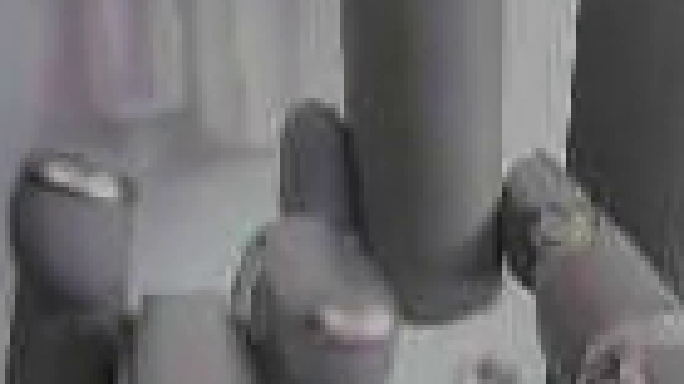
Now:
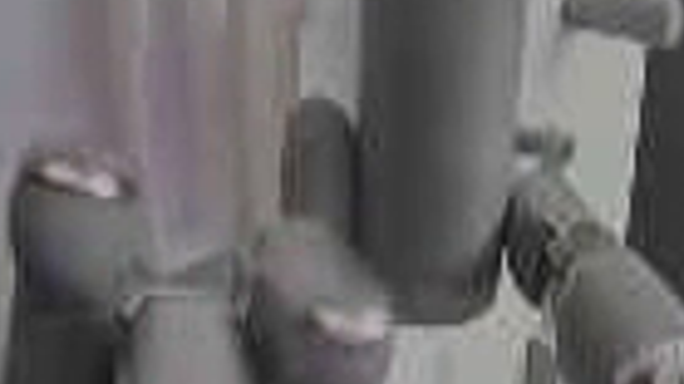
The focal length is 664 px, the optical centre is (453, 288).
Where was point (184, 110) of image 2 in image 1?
out of view
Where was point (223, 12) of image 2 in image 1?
out of view
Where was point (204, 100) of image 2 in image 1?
out of view
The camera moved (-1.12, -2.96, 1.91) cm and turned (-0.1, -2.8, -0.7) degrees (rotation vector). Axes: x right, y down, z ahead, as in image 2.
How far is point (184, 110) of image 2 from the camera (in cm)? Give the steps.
Match in image 1: out of view, so can't triangulate
Depth by eye ≈ 13.5 cm
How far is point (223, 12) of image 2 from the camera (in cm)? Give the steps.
Match in image 1: out of view, so can't triangulate
Depth by eye ≈ 13.6 cm
